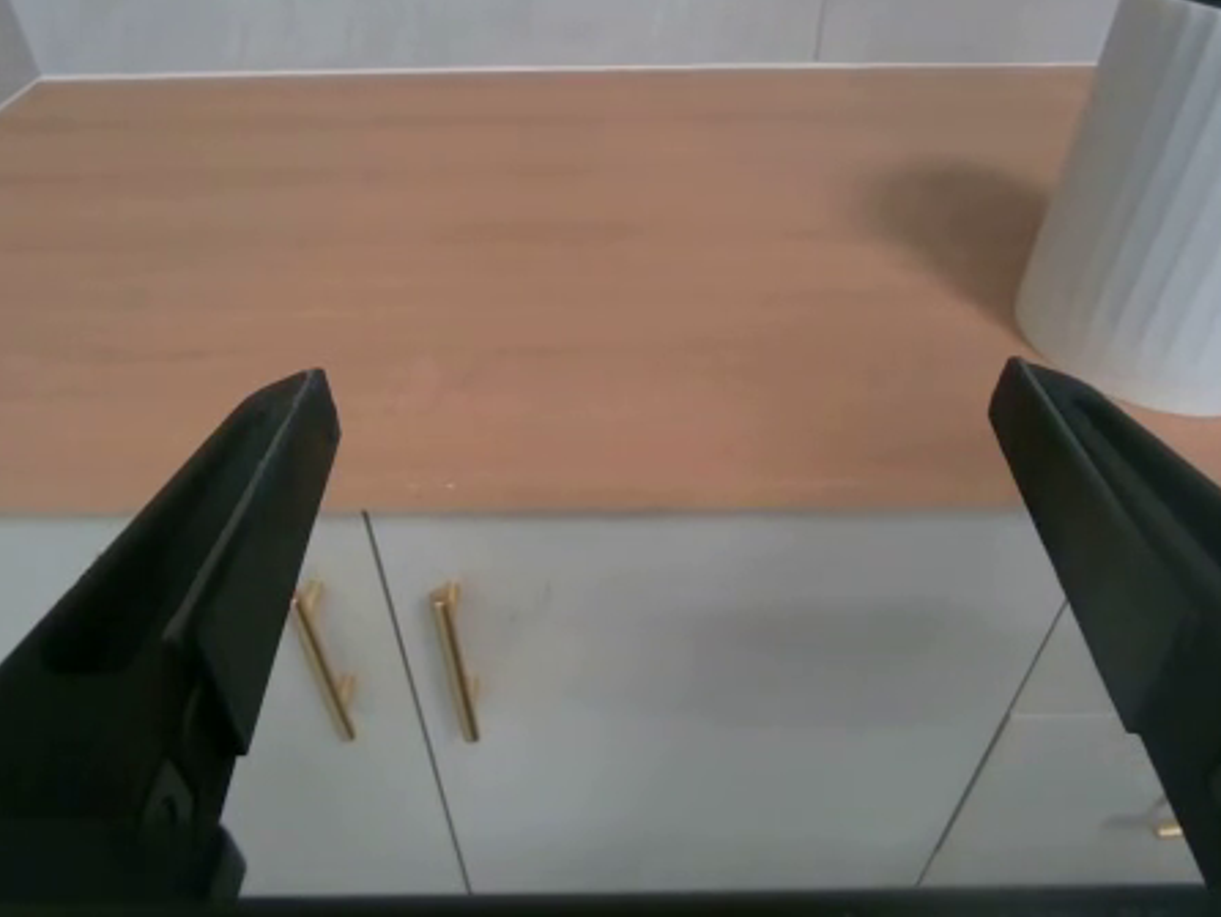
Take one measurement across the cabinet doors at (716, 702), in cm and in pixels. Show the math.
True size ~ 38.5 cm
Edges: (421, 705), (1010, 700)
Apparent size = sqrt((1010 - 421)**2 + (705 - 700)**2) = 589 px
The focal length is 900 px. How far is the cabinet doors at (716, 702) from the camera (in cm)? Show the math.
Distance from the camera = focal length * true size / apparent size = 900 * 38.5 / 589 = 58.8 cm
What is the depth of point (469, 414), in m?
0.46
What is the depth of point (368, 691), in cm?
56.8
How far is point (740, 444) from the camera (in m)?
0.44
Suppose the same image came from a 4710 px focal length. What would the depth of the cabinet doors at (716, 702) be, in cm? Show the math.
Distance from the camera = focal length * true size / apparent size = 4710 * 38.5 / 589 = 307.9 cm
